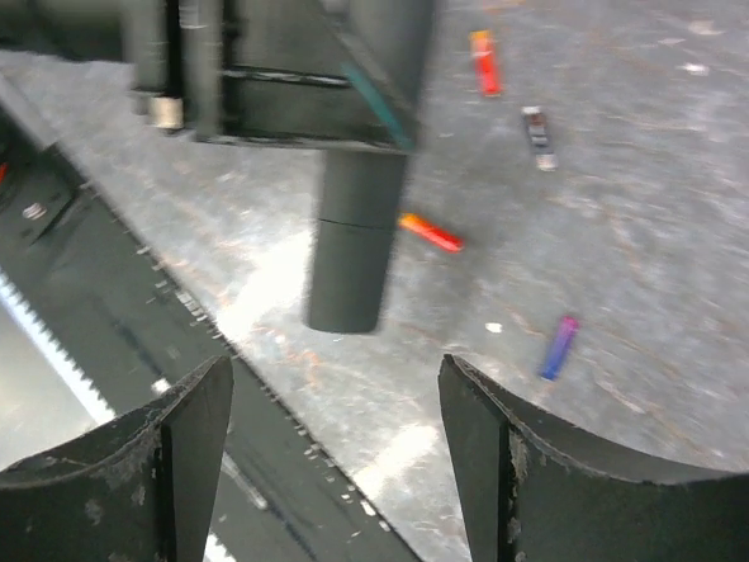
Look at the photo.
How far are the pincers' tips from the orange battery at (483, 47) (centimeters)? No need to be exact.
27 cm.

